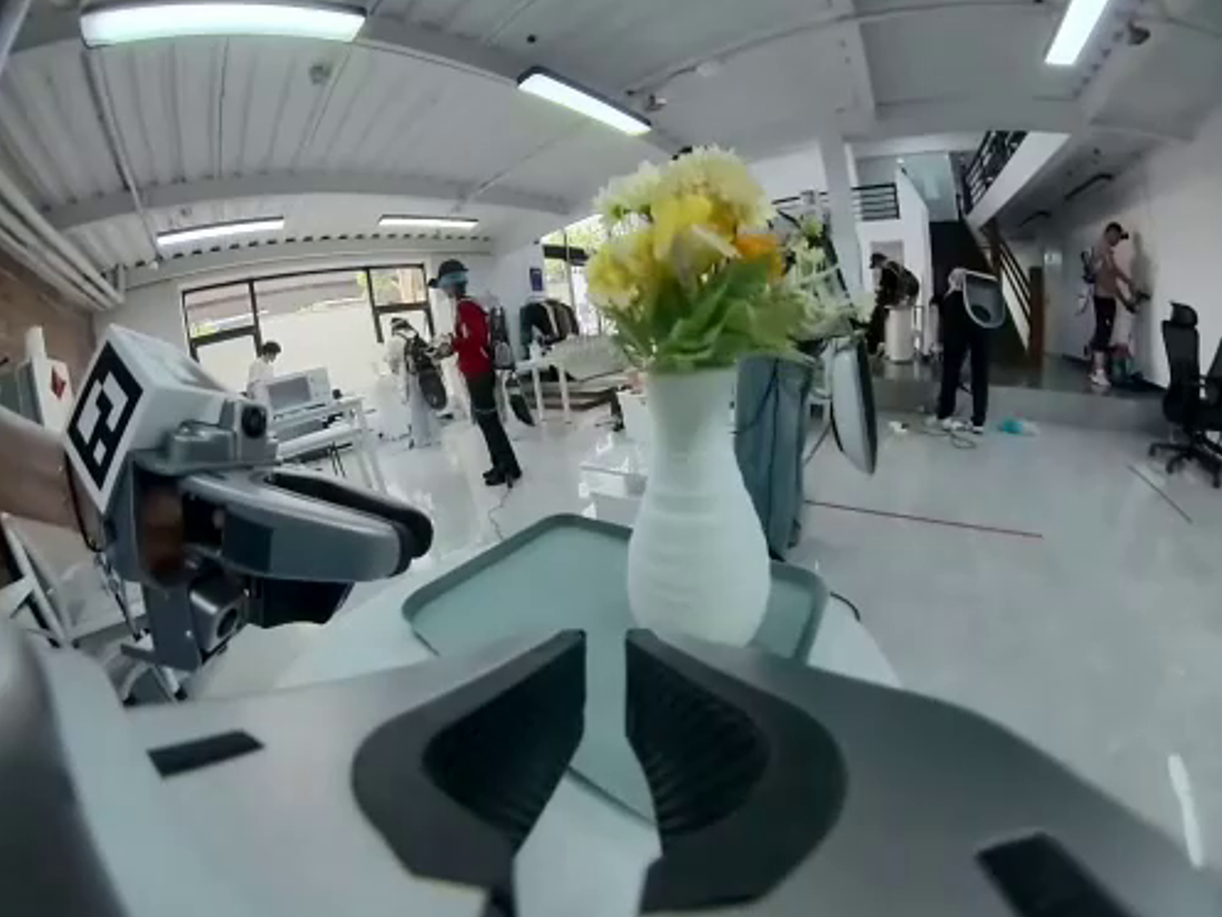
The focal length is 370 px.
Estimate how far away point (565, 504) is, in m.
2.19
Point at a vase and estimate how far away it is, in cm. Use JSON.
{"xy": [698, 521], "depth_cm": 21.7}
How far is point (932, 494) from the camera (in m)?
1.55
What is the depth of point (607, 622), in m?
0.30
